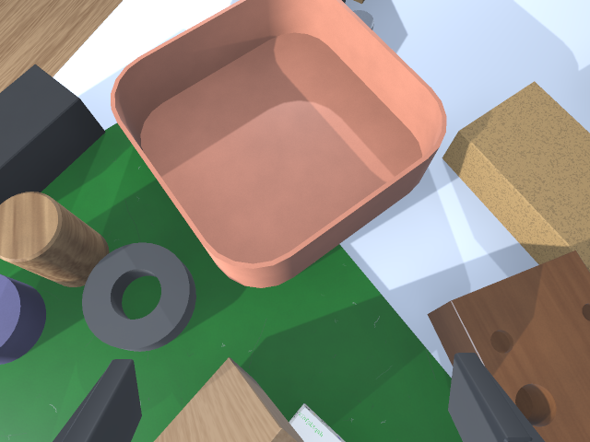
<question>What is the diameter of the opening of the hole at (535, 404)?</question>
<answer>2 cm</answer>
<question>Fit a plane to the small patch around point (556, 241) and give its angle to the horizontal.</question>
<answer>89 degrees</answer>
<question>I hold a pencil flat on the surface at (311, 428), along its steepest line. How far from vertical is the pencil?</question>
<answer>90 degrees</answer>
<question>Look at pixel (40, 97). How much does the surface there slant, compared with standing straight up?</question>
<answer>90 degrees</answer>
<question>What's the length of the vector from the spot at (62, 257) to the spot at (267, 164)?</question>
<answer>15 cm</answer>
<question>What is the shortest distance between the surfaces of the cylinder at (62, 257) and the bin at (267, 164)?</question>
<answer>5 cm</answer>
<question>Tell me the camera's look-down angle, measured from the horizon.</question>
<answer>70 degrees</answer>
